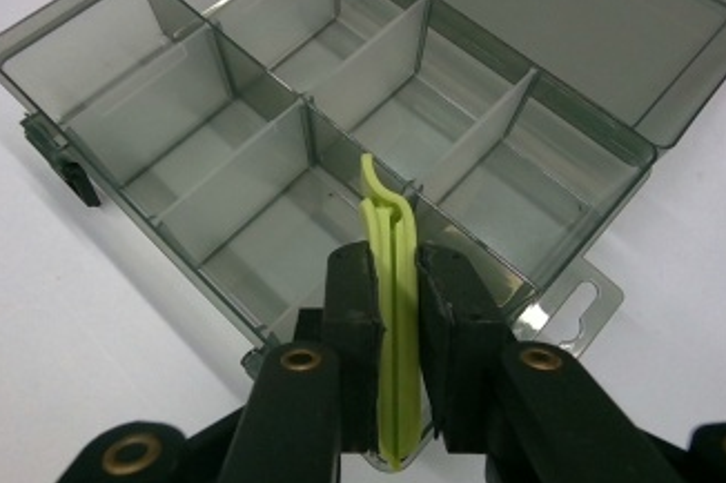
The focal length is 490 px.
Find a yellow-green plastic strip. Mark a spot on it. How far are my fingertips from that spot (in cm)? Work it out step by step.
Where the fingertips would meet: at (391, 283), depth ≈ 11.2 cm
Yellow-green plastic strip: at (384, 208), depth ≈ 8.9 cm
Ahead = object depth - fingertip depth = 8.9 - 11.2 = -2.3 cm
Right of the fingertips ≈ -0.3 cm
Down from the fingertips ≈ -1.5 cm
Straight-line distance = sqrt(ahead^2 + right^2 + down^2) = sqrt((-2.3)^2 + (-0.3)^2 + (-1.5)^2) = 2.8 cm
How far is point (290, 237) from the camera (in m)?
0.187
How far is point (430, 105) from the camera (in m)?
0.208
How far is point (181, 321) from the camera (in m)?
0.175
